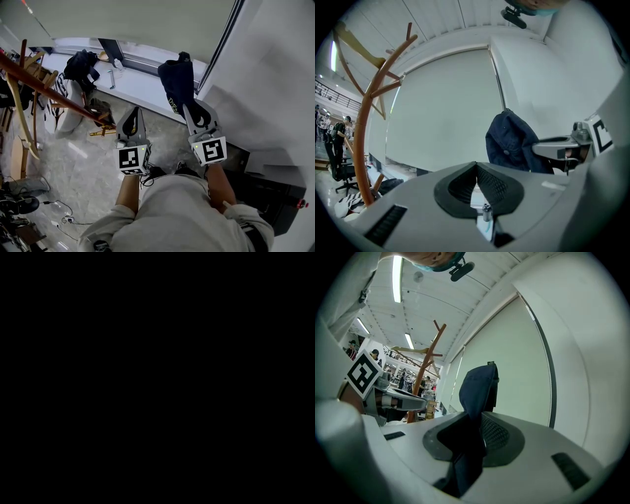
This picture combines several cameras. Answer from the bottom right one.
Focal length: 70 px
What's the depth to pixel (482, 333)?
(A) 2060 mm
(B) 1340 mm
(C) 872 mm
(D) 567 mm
(B) 1340 mm
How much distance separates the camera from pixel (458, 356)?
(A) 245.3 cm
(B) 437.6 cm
(A) 245.3 cm
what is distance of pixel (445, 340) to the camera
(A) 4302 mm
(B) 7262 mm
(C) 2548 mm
(C) 2548 mm
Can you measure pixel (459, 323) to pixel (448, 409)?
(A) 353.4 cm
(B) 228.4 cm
(B) 228.4 cm
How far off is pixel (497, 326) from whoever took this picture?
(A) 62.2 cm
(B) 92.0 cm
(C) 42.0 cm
(B) 92.0 cm
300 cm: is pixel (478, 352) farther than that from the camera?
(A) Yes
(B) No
(B) No
